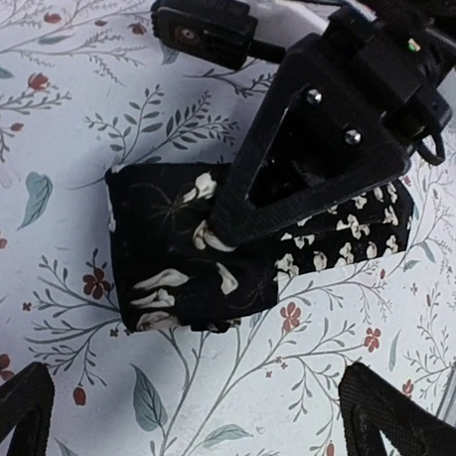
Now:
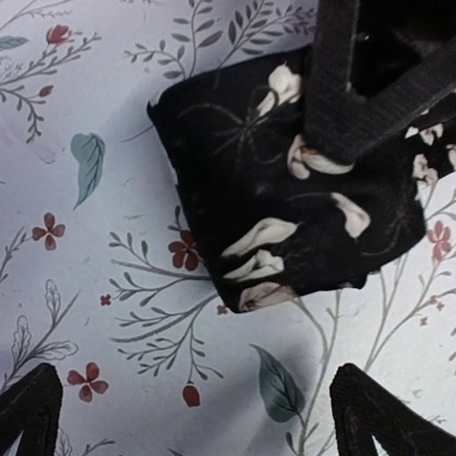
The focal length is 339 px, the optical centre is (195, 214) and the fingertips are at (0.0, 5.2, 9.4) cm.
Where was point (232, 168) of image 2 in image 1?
[156, 231]
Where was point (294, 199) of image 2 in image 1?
[191, 260]
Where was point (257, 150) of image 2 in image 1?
[176, 223]
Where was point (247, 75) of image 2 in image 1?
[184, 173]
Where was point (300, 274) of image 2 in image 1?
[184, 310]
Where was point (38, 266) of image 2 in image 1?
out of view
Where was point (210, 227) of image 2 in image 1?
[128, 266]
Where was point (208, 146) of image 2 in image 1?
[144, 212]
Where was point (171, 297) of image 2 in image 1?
[77, 315]
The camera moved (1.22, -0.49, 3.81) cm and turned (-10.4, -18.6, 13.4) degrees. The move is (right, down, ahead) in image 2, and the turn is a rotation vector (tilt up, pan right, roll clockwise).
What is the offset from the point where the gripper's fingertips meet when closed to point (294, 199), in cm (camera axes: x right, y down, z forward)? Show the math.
In image 1: (191, 260)
Lens distortion: too large to triangulate
Depth ≈ 7.9 cm
Right of the camera = (x − centre x) × depth ÷ focal length = (294 − 195) × 7.9 ÷ 339 = 2.3 cm
Down from the camera = (y − centre y) × depth ÷ focal length = (199 − 214) × 7.9 ÷ 339 = -0.3 cm
Offset = (right, down, depth) − fingertips = (2.3, -0.3, 7.9) − (0.0, 5.2, 9.4) = (2.3, -5.5, -1.5) cm
Between the fingers? no
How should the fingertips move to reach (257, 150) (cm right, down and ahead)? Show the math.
In image 1: (176, 223)
Lens distortion: too large to triangulate
Depth ≈ 8.1 cm
Right of the camera = (x − centre x) × depth ÷ focal length = (257 − 195) × 8.1 ÷ 339 = 1.5 cm
Down from the camera = (y − centre y) × depth ÷ focal length = (150 − 214) × 8.1 ÷ 339 = -1.5 cm
Offset = (right, down, depth) − fingertips = (1.5, -1.5, 8.1) − (0.0, 5.2, 9.4) = (1.5, -6.7, -1.3) cm
Between the fingers? no
